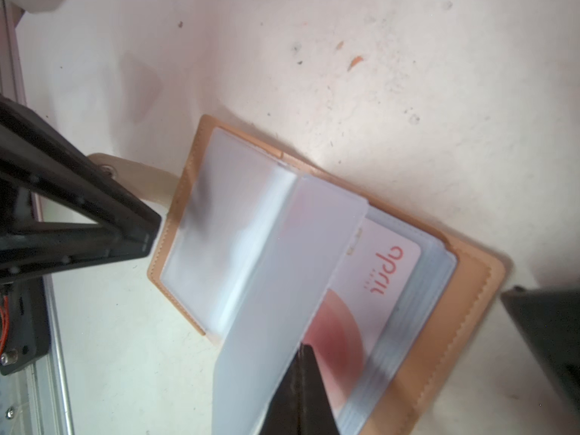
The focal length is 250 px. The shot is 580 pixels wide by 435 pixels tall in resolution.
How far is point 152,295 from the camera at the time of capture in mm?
172

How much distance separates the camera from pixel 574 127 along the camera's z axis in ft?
0.264

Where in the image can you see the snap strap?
(139, 177)

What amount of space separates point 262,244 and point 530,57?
12.6 cm

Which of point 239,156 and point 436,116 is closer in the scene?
point 436,116

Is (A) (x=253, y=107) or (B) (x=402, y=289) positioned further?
(A) (x=253, y=107)

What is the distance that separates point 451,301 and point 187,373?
14.7 cm

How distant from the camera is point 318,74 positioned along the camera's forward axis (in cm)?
12.3

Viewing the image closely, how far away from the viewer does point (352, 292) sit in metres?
0.104

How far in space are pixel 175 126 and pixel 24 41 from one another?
11.02 inches

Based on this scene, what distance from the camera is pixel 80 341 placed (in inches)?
8.22

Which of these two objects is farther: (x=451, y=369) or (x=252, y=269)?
(x=252, y=269)

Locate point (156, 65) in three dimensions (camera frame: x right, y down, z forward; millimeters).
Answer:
(-94, -101, 183)

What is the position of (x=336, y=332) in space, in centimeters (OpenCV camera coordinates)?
(1.9, 4.5, 10.6)

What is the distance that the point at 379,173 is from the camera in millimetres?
108

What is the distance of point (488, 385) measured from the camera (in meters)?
0.089

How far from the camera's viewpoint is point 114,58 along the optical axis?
0.681 feet

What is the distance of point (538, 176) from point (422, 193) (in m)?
0.037

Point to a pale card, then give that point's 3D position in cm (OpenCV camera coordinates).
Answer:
(379,275), at (3.6, 2.2, 10.0)
